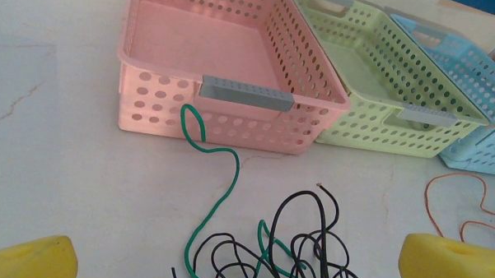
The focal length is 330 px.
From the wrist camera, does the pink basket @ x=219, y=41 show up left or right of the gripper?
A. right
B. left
B
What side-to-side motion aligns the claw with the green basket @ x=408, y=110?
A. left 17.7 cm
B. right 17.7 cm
B
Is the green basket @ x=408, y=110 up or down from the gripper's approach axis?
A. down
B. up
A
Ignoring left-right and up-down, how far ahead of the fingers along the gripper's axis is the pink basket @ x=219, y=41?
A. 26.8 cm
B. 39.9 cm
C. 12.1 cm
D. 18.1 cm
B
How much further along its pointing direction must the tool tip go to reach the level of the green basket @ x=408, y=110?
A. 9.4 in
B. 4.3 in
A
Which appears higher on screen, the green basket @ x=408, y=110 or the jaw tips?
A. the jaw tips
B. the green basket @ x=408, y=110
B
